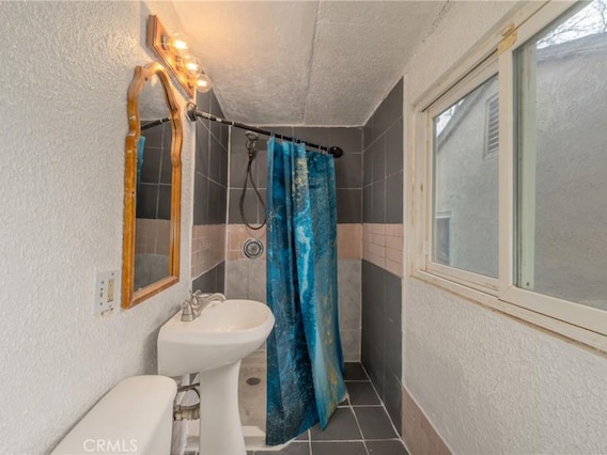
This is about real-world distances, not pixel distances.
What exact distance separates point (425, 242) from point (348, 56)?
1083 mm

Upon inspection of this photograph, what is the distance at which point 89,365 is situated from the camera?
0.65 meters

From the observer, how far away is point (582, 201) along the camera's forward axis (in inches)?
28.4

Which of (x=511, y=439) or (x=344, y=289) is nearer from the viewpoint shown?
(x=511, y=439)

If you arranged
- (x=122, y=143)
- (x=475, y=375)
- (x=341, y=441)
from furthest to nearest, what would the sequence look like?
(x=341, y=441) → (x=475, y=375) → (x=122, y=143)

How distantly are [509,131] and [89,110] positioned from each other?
49.1 inches

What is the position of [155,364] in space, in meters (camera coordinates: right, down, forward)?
(-0.59, 0.55, 1.00)

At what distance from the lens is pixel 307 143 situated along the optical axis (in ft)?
6.32

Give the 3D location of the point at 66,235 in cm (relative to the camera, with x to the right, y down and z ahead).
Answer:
(-56, 2, 59)

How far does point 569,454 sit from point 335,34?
5.40 ft

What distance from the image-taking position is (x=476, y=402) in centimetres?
93

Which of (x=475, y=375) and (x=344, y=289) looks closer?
(x=475, y=375)

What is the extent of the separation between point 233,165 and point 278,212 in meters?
0.84

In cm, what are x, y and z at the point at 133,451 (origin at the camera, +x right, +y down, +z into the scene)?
(-36, 48, 54)

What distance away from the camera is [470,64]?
3.41ft

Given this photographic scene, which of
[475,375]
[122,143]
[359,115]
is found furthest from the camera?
[359,115]

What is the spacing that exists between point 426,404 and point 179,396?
3.93ft

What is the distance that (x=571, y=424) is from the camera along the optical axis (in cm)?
65

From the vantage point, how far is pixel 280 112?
6.71 ft

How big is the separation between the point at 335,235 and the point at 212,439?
4.63ft

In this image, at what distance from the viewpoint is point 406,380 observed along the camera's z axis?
4.74 feet

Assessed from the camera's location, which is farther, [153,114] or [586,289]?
[153,114]

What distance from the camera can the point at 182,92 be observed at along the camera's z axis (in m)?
1.25
